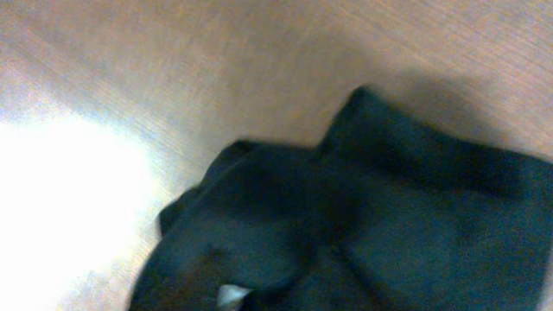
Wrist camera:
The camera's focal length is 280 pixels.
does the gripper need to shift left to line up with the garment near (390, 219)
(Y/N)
N
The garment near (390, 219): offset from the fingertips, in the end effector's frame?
7.9 cm to the right, 4.8 cm down, 8.2 cm forward
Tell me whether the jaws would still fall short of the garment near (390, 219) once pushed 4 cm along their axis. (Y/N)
Y
